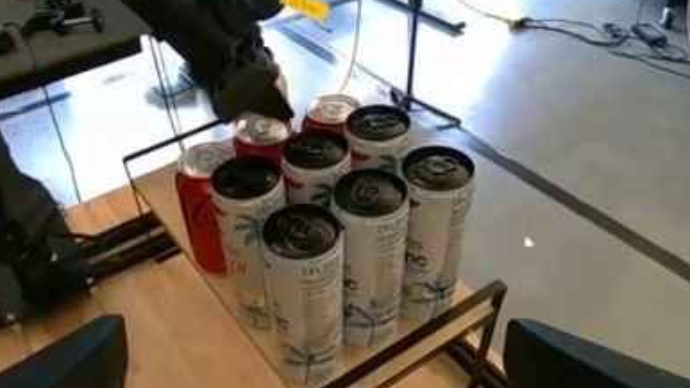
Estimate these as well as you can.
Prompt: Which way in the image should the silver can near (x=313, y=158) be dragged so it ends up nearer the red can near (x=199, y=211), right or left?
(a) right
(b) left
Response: (b)

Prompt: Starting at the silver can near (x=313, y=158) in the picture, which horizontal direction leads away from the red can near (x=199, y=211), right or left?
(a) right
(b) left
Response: (a)

